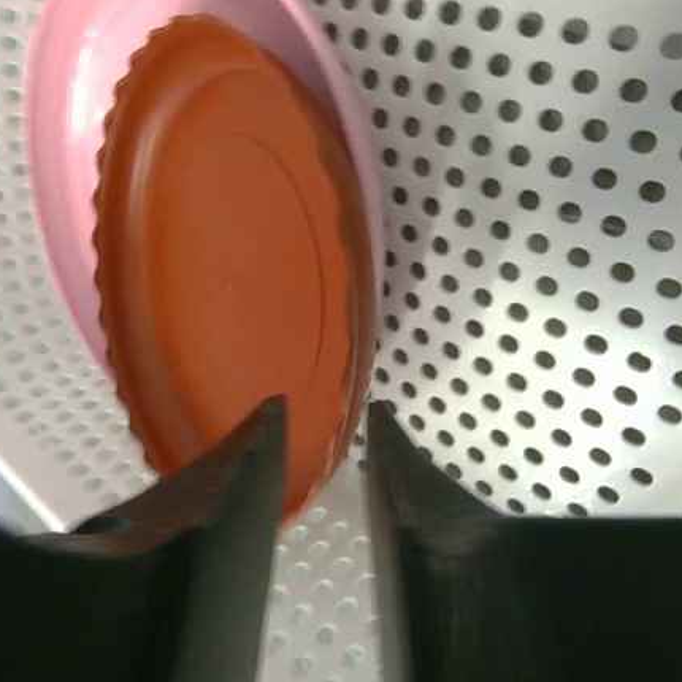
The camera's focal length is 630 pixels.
Question: How much reach is still needed along the approach axis to get level with the pink plate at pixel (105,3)? I need it in inches.
Answer: 6.7 inches

Question: Give me the side offset to the pink plate, measured from the fingertips. I need it in inches.
Answer: Left 3.5 inches

